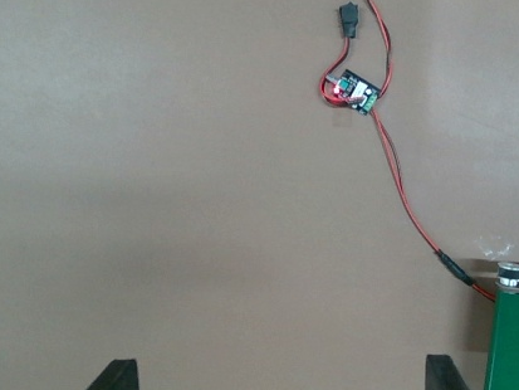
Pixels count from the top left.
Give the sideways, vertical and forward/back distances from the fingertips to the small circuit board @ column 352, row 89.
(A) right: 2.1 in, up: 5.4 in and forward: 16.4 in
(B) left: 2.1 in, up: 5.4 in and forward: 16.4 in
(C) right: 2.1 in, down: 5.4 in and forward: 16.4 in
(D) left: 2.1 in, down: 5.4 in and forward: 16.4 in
A
